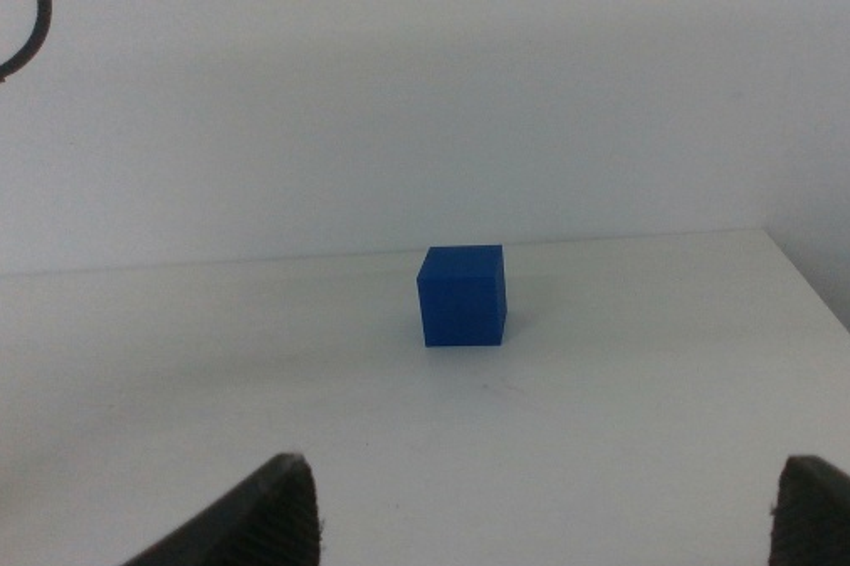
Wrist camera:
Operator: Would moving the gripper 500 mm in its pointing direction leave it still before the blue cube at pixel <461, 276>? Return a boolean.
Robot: False
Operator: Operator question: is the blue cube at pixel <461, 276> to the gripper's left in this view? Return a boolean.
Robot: True
